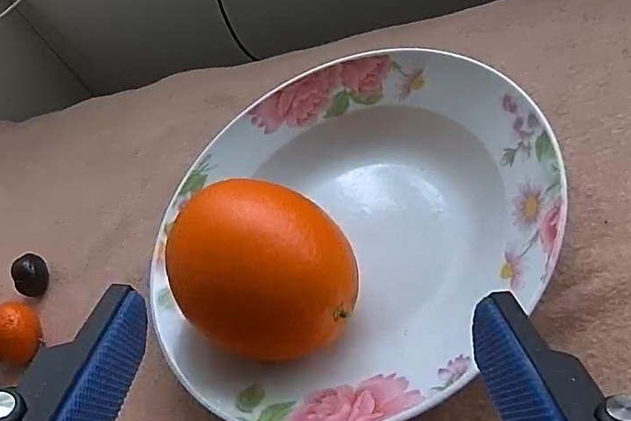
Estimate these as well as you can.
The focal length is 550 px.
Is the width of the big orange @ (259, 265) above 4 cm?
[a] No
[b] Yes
[b] Yes
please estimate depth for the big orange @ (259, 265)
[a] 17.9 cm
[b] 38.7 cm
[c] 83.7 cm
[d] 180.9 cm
[a] 17.9 cm
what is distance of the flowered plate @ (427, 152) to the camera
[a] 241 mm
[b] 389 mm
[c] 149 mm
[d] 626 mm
[a] 241 mm
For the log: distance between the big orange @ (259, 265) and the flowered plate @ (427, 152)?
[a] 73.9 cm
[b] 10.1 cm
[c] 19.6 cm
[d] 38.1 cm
[b] 10.1 cm
